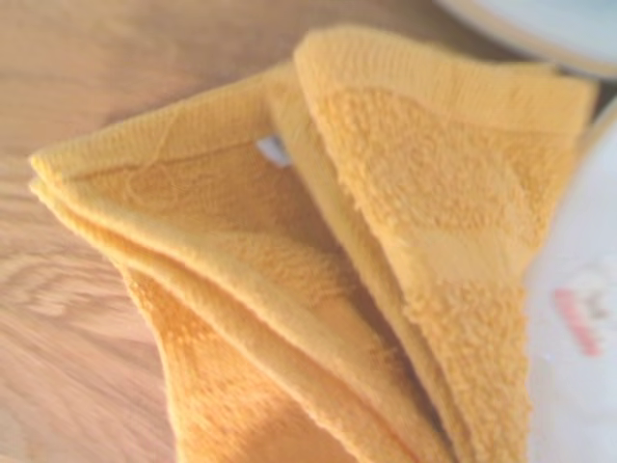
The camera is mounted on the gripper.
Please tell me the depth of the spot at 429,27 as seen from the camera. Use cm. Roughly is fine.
21
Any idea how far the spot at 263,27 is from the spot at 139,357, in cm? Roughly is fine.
13
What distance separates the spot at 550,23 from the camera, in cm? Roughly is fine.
20
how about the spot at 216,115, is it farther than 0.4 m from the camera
no
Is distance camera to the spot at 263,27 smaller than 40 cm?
yes
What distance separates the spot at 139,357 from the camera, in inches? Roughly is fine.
9
